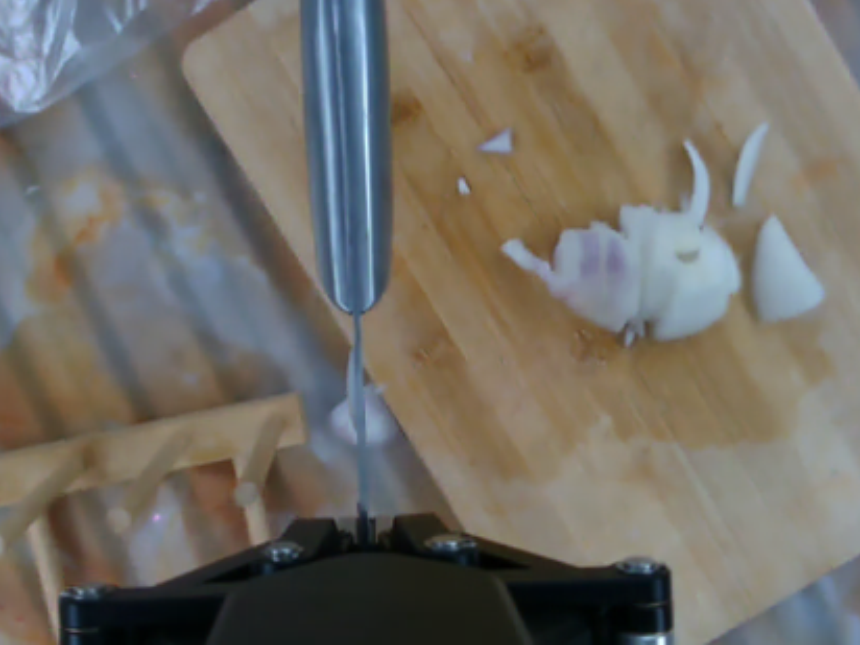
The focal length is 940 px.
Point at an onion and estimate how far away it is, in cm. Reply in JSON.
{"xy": [790, 291], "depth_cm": 39.5}
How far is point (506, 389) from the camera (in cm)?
40.8
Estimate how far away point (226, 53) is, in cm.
39.8
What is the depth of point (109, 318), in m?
0.426
